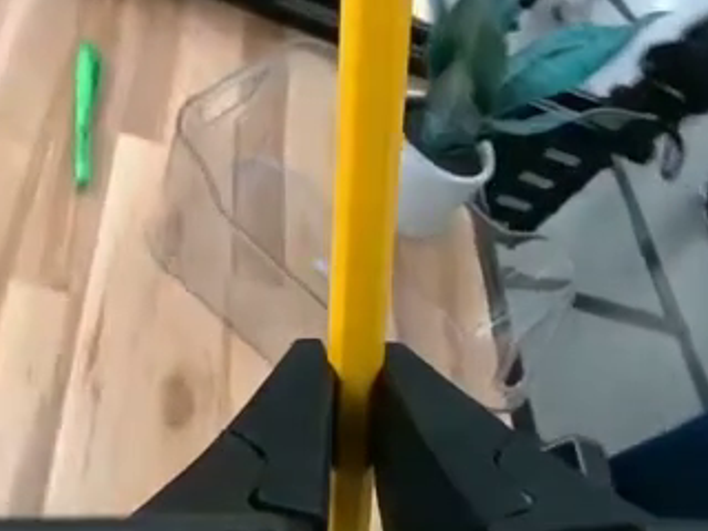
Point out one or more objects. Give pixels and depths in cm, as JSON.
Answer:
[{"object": "yellow pencil", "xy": [363, 182], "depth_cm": 8.5}]

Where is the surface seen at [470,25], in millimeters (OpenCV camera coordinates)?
(73, -152, 459)

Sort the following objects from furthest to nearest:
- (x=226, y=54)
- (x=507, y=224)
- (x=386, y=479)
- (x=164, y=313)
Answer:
(x=507, y=224)
(x=226, y=54)
(x=164, y=313)
(x=386, y=479)

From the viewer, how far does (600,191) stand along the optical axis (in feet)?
9.022

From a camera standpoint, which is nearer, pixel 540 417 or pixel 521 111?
pixel 521 111

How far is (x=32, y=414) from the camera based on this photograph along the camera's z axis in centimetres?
37.2

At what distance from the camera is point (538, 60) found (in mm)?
527

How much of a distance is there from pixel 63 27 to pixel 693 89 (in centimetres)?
64.7

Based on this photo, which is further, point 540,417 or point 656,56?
point 540,417

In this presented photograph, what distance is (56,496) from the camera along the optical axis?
1.169 feet

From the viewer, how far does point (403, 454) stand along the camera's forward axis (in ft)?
0.288

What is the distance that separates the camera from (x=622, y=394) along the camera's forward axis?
7.027ft

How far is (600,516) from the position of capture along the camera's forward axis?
0.201ft

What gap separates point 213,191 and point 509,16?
0.254 meters

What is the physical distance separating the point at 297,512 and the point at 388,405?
0.033m

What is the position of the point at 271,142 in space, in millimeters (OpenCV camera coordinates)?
(-70, -102, 590)

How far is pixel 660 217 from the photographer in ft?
9.391

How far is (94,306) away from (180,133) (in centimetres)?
16.9
